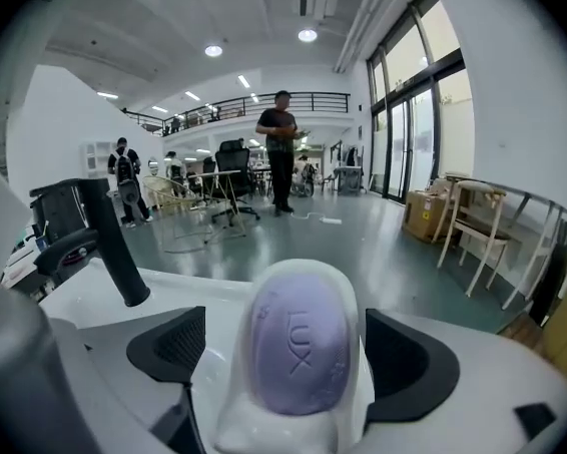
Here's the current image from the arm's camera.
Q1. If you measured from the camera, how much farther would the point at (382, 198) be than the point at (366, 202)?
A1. 0.49 m

